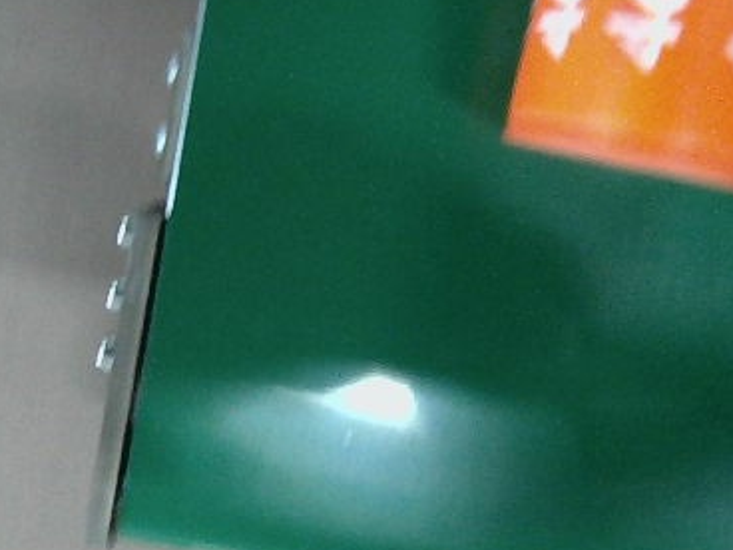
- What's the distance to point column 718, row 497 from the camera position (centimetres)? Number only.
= 20.9
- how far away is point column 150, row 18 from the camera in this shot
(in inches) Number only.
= 10.1
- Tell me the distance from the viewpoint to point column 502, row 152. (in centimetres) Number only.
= 19.4
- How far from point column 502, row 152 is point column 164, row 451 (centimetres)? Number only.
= 9.8
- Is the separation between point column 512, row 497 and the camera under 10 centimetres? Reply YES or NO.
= NO.
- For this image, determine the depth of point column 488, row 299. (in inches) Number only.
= 7.9
